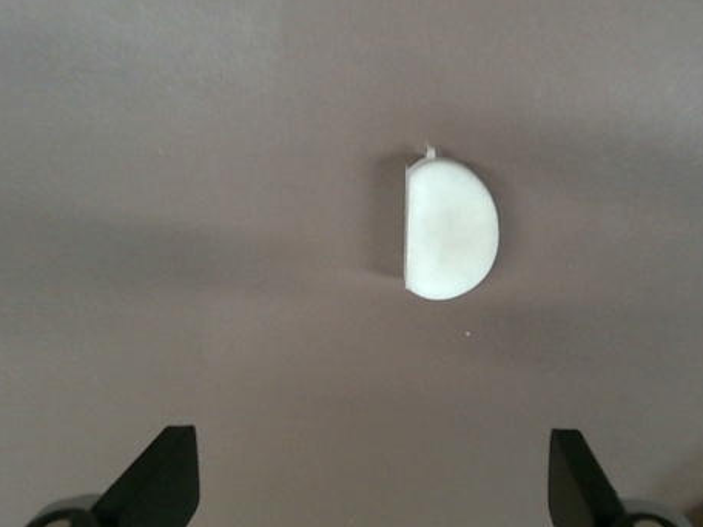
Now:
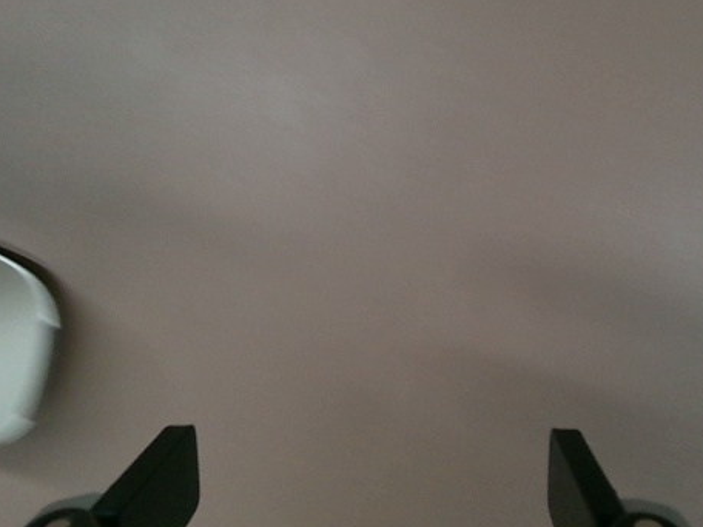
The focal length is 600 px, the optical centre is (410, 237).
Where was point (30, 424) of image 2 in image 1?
out of view
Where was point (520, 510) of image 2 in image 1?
[400, 432]
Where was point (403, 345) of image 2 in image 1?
[200, 258]
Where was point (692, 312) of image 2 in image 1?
[573, 141]
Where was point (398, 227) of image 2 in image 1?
[149, 97]
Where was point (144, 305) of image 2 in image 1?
out of view
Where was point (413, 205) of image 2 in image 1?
[163, 62]
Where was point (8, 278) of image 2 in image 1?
out of view
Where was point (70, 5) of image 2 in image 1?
out of view
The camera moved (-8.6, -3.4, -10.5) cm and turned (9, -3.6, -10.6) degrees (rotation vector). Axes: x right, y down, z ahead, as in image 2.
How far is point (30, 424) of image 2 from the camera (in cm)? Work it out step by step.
In image 1: out of view, so can't triangulate
Estimated depth ~ 42.5 cm
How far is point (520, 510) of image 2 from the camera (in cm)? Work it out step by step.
In image 1: (400, 432)
Lens distortion: small
Without the rotation = (400, 432) rotated by (-9, 3.6, 10.6) degrees = (391, 540)
Disparity in x = 391 - 520 = -129 px
Pixels from centre = 391 - 410 = -19 px
Depth = (focal length * move right - pixels from centre * move ahead) / disparity = (600 * (-8.6) - (-19) * (-10.5)) / (-129) = (-5160 - 199.5) / (-129) = -5359.5 / (-129) = 41.5 cm
